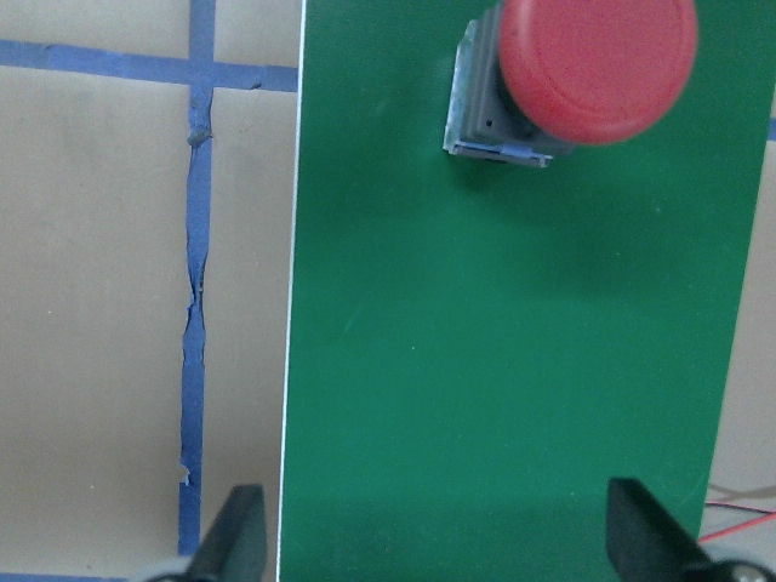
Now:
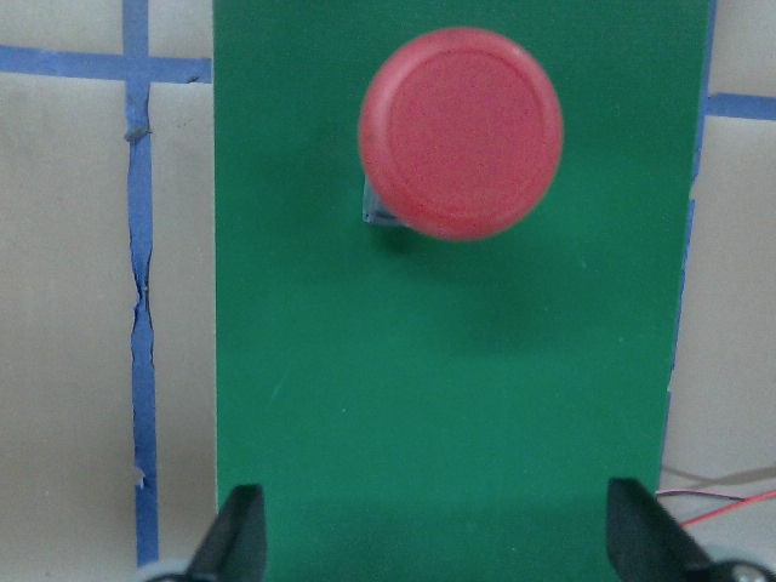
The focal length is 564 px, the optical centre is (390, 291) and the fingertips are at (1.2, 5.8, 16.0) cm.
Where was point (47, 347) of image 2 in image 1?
[99, 344]
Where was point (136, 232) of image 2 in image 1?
[193, 234]
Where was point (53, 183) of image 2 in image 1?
[113, 183]
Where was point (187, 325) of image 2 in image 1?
[238, 327]
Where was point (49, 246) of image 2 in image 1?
[106, 245]
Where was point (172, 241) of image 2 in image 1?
[228, 244]
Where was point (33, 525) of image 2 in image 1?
[76, 519]
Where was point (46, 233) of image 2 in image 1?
[104, 232]
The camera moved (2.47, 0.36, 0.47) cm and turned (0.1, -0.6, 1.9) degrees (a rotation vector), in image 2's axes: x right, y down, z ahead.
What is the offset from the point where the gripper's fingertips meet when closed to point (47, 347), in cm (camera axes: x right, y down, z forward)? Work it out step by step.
In image 1: (99, 344)
Lens distortion: small
Without the rotation = (99, 344) rotated by (-0.1, 0.6, -1.9) degrees = (108, 354)
Disparity in x = 108 - 47 = 61 px
Pixels from centre = 108 - 390 = -282 px
Depth = (focal length * move right - pixels from centre * move ahead) / disparity = (564 * 2.47 - (-282) * 0.47) / 61 = (1393.08 - (-132.54)) / 61 = 1525.62 / 61 = 25.0 cm
Right of the camera = (x - centre x) * depth / focal length = (47 - 390) * 25.0 / 564 = -15.2 cm
Down from the camera = (y - centre y) * depth / focal length = (347 - 291) * 25.0 / 564 = 2.5 cm
Offset = (right, down, depth) - fingertips = (-15.2, 2.5, 25.0) - (1.2, 5.8, 16.0) = (-16.4, -3.3, 9.0) cm
Would the fingertips close on that exact spot? no
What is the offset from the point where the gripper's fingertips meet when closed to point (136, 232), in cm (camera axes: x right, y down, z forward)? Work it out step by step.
In image 1: (193, 234)
Lens distortion: small
Without the rotation = (193, 234) rotated by (-0.1, 0.6, -1.9) degrees = (198, 242)
Disparity in x = 198 - 136 = 62 px
Pixels from centre = 198 - 390 = -192 px
Depth = (focal length * move right - pixels from centre * move ahead) / disparity = (564 * 2.47 - (-192) * 0.47) / 62 = (1393.08 - (-90.24)) / 62 = 1483.32 / 62 = 23.9 cm
Right of the camera = (x - centre x) * depth / focal length = (136 - 390) * 23.9 / 564 = -10.8 cm
Down from the camera = (y - centre y) * depth / focal length = (232 - 291) * 23.9 / 564 = -2.5 cm
Offset = (right, down, depth) - fingertips = (-10.8, -2.5, 23.9) - (1.2, 5.8, 16.0) = (-12.0, -8.3, 7.9) cm
Would the fingertips close on that exact spot? no
